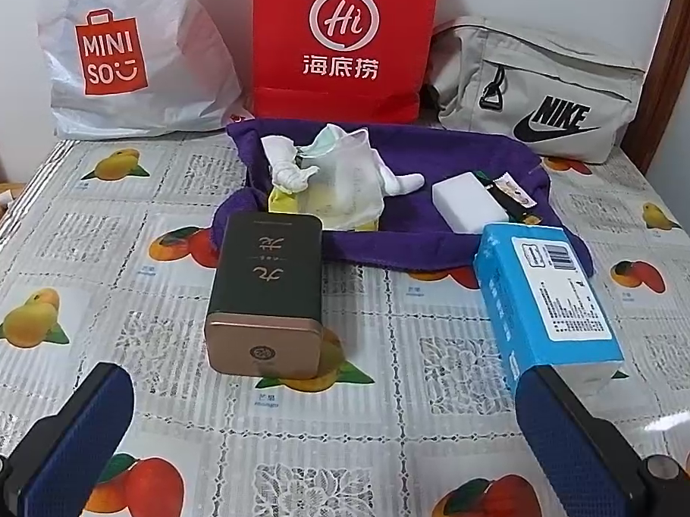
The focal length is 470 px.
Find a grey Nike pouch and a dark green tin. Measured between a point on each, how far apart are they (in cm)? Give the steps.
Grey Nike pouch: at (541, 97), depth ≈ 57.6 cm
Dark green tin: at (268, 294), depth ≈ 32.1 cm
Offset across the image ≈ 41.2 cm
Depth offset = 57.6 - 32.1 = 25.5 cm
Total distance = sqrt(offset across the image^2 + depth offset^2) = sqrt(41.2^2 + 25.5^2) = 48.5 cm
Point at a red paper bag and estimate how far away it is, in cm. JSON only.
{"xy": [344, 14], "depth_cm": 52.6}
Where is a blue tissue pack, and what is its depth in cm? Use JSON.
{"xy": [549, 294], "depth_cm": 34.5}
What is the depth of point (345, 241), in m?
0.41
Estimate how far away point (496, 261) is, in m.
0.38
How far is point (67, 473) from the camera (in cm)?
7.2
